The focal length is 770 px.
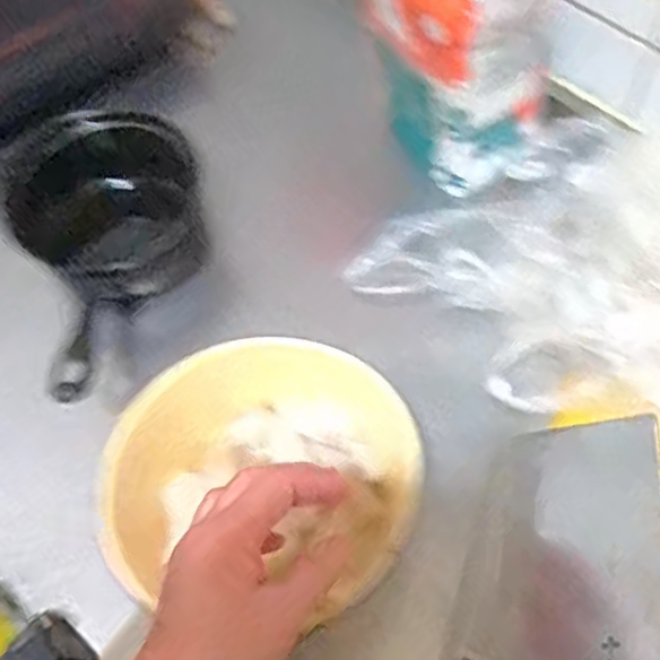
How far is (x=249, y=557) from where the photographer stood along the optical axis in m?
0.330

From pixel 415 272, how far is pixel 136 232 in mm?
301

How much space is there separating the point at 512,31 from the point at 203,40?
1.227 feet

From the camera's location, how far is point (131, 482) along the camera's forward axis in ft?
1.607

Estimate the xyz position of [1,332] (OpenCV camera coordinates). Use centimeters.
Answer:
(-32.7, 0.3, 81.3)

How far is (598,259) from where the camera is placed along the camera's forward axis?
51.8cm

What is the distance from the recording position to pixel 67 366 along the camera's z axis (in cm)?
51.4

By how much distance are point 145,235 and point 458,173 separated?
0.993ft

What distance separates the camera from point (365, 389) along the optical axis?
1.700ft

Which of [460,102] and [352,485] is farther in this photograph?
[460,102]

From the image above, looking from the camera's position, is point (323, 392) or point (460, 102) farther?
point (460, 102)

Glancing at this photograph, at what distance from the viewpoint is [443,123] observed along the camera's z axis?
61.5cm

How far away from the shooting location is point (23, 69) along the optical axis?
70.9cm

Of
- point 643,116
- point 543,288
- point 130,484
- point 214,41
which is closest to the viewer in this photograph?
point 130,484

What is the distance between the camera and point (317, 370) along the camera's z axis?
0.514 m

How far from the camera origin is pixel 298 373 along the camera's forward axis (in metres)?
0.513

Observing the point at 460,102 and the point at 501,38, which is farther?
the point at 460,102

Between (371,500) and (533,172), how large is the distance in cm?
31.7

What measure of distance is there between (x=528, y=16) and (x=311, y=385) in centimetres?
29.2

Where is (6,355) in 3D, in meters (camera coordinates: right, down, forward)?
(-0.329, 0.026, 0.830)

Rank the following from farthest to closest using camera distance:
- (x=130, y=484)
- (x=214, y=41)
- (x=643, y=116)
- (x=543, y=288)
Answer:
1. (x=214, y=41)
2. (x=643, y=116)
3. (x=543, y=288)
4. (x=130, y=484)

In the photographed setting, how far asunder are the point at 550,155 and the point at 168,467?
0.394 metres

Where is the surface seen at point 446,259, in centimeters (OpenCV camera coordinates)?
(8.5, -5.1, 54.7)
